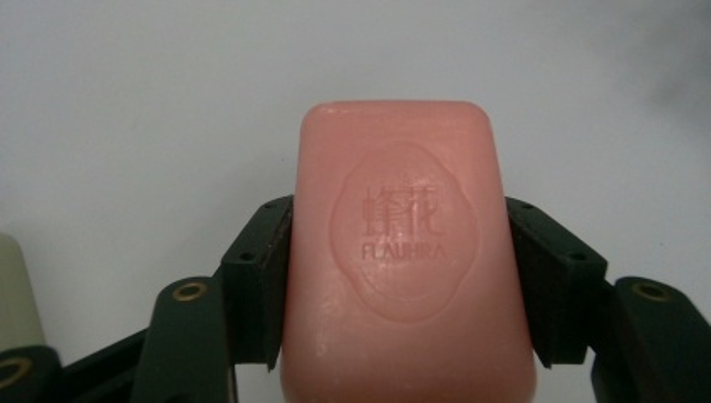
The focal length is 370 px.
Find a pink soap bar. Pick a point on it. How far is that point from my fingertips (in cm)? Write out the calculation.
Where the fingertips would meet: at (386, 225), depth ≈ 11.4 cm
Pink soap bar: at (406, 329), depth ≈ 6.6 cm
Forward = object depth - fingertip depth = 6.6 - 11.4 = -4.8 cm
Right of the fingertips ≈ 0.0 cm
Down from the fingertips ≈ 1.6 cm
Straight-line distance = √(forward² + right² + down²) = √((-4.8)² + 0.0² + 1.6²) = 5.1 cm
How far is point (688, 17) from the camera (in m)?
0.218
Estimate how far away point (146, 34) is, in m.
0.216
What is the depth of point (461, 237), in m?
0.072
